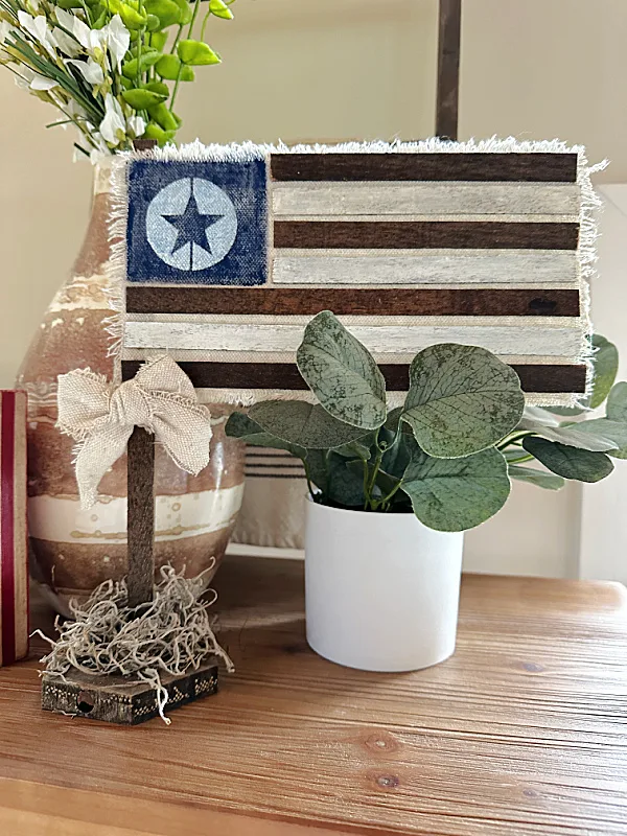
Q1. What's the grasp width for the burlap bow?
A1. 3.6 inches

Q2. Along whichever side is longest, how long is the dark wooden base block?
A2. 4.0 inches

Q3. Tell me how far into the scene the rustic painted pottery sits, measured from the camera.
A3. 27.6 inches

